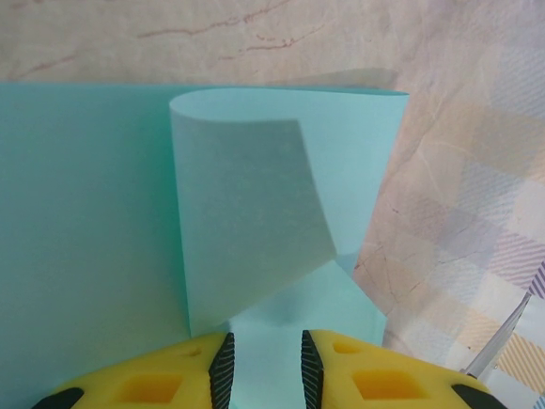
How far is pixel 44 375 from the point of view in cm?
6.1

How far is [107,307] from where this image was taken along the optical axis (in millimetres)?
64

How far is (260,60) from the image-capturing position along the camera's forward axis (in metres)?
0.066

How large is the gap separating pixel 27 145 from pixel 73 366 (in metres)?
0.041

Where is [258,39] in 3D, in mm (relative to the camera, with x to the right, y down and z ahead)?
(-2, -28, 64)

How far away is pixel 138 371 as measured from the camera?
0.067 m

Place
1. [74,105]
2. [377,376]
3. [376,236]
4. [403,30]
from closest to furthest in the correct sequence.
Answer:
1. [74,105]
2. [377,376]
3. [403,30]
4. [376,236]

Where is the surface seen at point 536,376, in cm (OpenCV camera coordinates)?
(44.9, 29.3, 63.3)

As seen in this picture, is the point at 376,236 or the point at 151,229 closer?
the point at 151,229

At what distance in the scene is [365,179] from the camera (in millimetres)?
98

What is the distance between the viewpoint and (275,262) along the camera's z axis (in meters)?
0.090

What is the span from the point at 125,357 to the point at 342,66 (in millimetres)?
76

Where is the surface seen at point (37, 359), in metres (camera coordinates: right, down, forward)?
(-0.039, 0.026, 0.059)

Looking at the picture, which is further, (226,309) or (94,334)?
(226,309)

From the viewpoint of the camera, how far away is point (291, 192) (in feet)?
0.269

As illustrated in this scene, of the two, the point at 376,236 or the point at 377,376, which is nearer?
the point at 377,376

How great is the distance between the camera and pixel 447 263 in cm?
19.9

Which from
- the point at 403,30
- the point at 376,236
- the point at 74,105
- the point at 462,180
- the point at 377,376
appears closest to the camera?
the point at 74,105

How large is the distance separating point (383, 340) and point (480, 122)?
0.352 feet

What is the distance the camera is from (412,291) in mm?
178

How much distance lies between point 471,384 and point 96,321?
66mm
